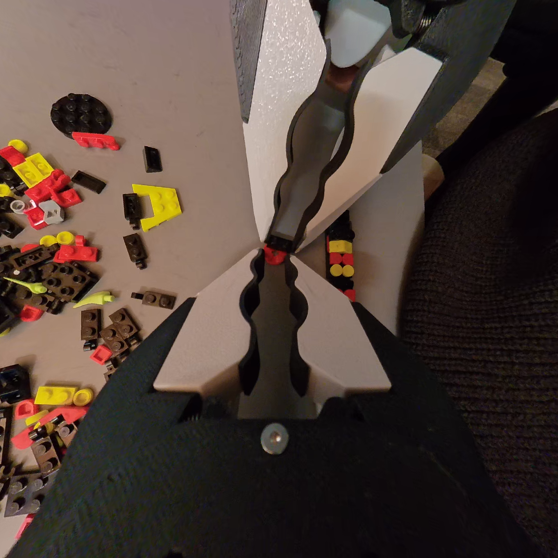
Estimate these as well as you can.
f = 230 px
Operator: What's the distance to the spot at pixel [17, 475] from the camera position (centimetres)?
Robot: 11.1cm
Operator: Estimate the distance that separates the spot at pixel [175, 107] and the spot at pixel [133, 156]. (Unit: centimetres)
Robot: 4.8cm
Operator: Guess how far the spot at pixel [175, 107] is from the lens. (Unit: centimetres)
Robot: 16.5cm
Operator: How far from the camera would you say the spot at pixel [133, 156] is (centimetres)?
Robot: 15.3cm
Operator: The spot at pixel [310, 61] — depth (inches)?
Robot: 3.5in
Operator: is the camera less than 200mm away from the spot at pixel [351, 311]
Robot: yes
